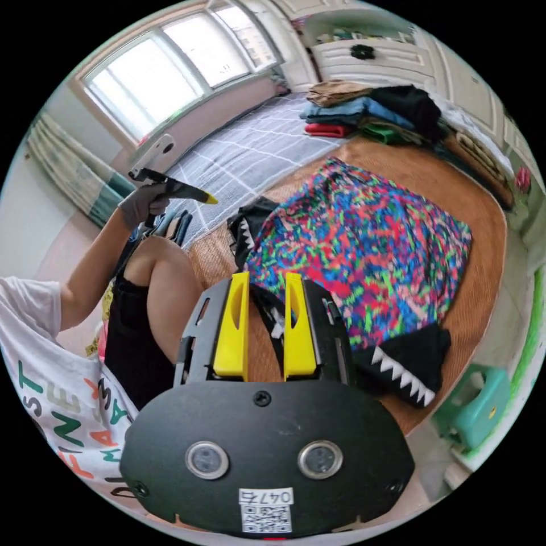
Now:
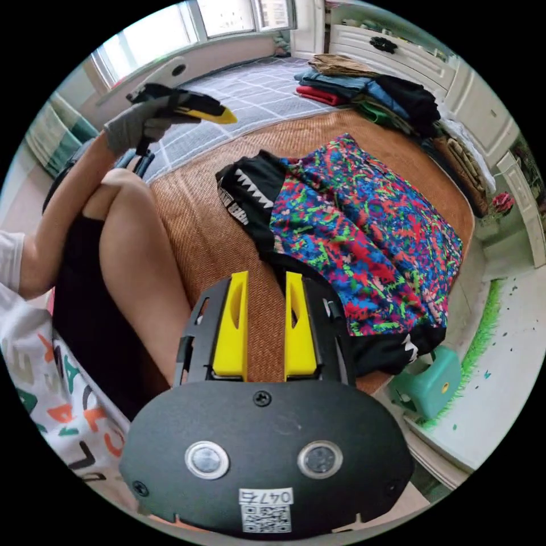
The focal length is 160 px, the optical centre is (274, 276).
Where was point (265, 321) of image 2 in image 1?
[267, 338]
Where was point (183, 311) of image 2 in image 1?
hidden
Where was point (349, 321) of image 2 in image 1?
hidden
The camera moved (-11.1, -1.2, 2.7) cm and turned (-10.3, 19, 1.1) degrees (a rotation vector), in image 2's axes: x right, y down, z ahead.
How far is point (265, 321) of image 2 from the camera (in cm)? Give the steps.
Same point in image 1: (267, 338)
Lens distortion: small
With the camera's turn undone = (267, 338) rotated by (10.3, -19, -1.1) degrees = (214, 310)
Parallax in x = 214 − 265 = -51 px
Pixels from centre = 214 − 274 = -60 px
Depth = (focal length × move right − pixels from centre × move ahead) / parallax = (160 × (-11.1) − (-60) × 2.7) / (-51) = (-1776 − (-162)) / (-51) = -1614 / (-51) = 31.6 cm
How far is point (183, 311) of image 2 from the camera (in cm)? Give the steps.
Same point in image 1: hidden, so can't triangulate
Estimated depth ≈ 26.4 cm
